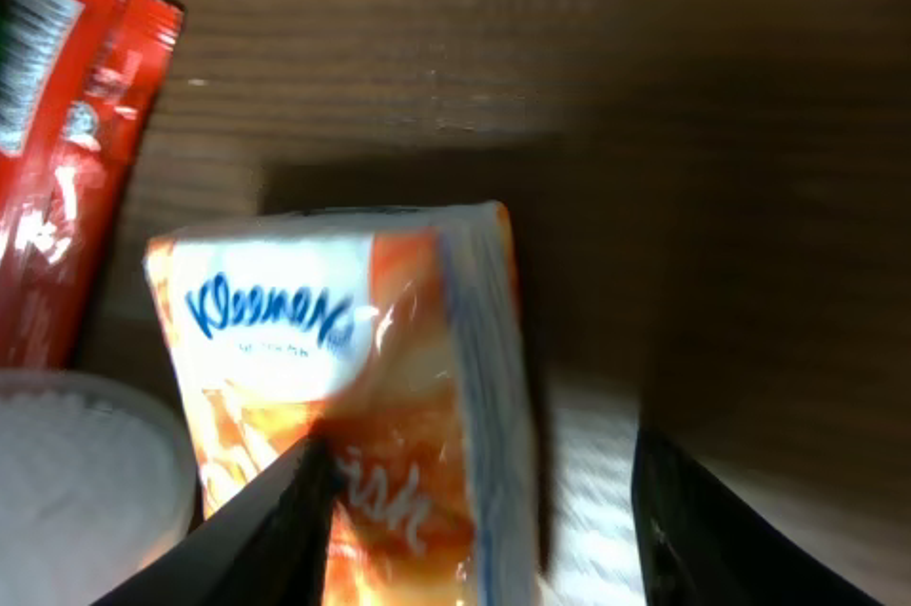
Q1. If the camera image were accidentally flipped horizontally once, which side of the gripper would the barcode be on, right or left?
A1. Right

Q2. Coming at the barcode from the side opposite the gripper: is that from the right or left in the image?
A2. Left

